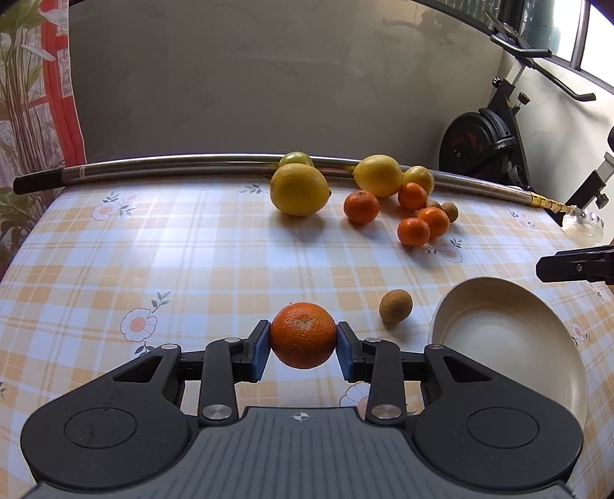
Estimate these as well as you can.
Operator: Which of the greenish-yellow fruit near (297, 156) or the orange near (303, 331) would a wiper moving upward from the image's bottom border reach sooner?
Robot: the orange
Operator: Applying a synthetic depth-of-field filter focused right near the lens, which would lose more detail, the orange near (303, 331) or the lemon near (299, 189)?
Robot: the lemon
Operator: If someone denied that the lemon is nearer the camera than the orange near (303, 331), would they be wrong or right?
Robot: right
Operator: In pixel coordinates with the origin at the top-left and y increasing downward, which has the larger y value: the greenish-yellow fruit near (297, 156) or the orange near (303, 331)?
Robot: the orange
